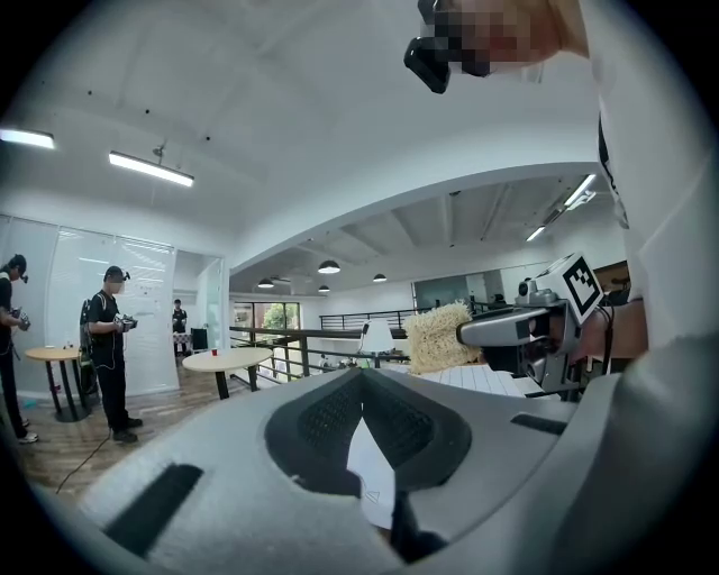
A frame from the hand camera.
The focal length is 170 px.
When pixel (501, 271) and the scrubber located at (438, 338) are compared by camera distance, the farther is pixel (501, 271).
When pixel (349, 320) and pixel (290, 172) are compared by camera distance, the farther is pixel (349, 320).
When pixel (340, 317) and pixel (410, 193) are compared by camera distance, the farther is pixel (340, 317).
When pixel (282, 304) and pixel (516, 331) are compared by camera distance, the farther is pixel (282, 304).
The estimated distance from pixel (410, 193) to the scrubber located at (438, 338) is 1.55 metres.
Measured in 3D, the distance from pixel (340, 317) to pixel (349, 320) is 0.51 metres.
